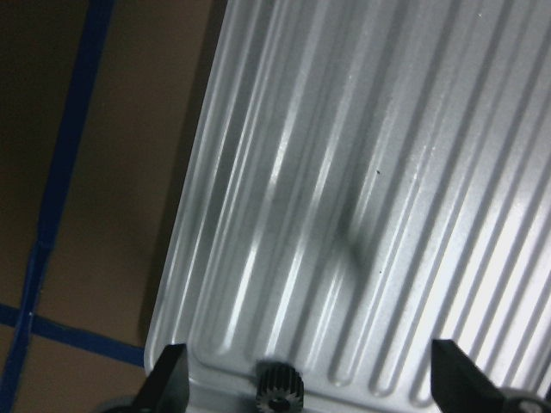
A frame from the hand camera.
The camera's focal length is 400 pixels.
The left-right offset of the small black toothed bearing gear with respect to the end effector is 0.011 m to the left.
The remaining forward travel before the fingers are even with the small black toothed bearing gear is 0.014 m.
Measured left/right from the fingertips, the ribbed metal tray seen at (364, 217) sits 0.027 m to the right.
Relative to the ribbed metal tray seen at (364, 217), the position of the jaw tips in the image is lower.
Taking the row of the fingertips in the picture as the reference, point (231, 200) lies above it.
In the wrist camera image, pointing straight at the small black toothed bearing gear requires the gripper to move down.
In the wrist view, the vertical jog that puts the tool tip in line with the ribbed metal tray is 0.051 m up.
